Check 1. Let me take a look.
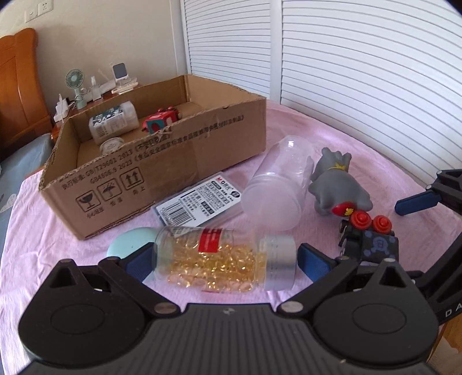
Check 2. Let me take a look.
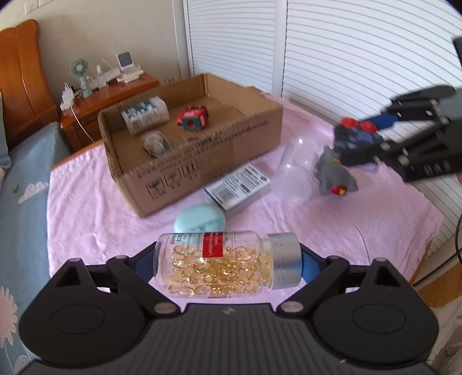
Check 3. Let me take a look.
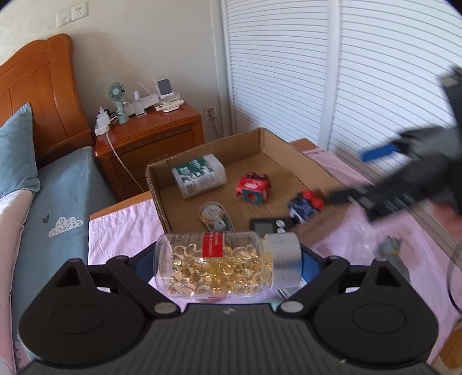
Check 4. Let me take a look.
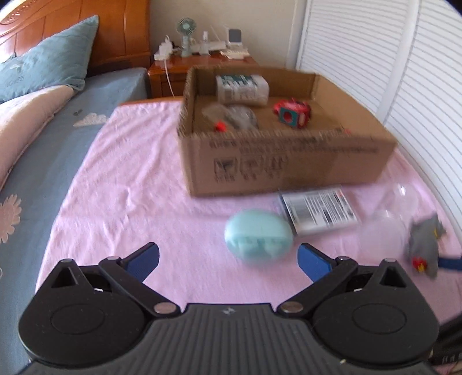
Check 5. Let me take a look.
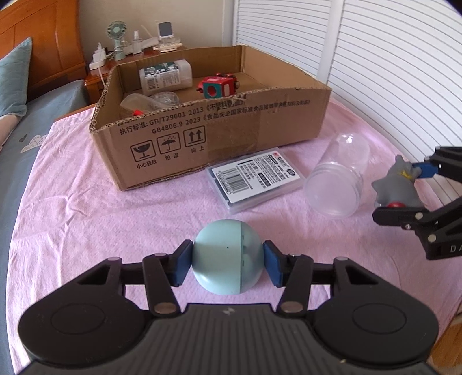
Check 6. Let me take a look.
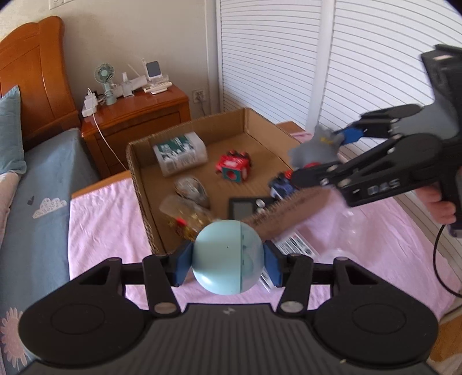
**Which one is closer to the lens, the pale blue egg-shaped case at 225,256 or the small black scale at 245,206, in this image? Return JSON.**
{"value": "pale blue egg-shaped case"}

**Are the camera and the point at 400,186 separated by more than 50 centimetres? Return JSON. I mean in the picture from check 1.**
{"value": false}

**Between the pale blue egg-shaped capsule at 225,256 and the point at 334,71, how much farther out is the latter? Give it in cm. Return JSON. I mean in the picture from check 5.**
{"value_cm": 39.1}

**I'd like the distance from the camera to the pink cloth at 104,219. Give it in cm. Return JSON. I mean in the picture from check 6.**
{"value_cm": 31.9}

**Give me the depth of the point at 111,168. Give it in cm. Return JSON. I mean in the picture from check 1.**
{"value_cm": 16.6}

